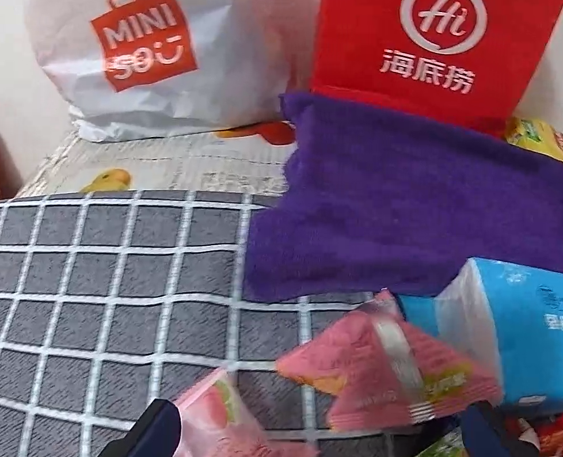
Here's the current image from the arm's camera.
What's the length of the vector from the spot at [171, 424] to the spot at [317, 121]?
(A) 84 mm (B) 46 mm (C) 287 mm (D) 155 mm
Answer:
(C) 287 mm
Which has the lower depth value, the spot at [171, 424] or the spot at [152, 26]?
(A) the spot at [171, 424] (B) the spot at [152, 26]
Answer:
(A) the spot at [171, 424]
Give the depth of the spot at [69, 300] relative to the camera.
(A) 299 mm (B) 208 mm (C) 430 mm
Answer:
(B) 208 mm
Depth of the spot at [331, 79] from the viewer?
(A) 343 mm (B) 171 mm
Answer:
(A) 343 mm
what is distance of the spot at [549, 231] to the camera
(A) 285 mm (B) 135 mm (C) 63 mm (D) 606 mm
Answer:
(A) 285 mm
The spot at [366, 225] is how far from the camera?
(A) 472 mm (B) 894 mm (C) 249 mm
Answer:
(C) 249 mm
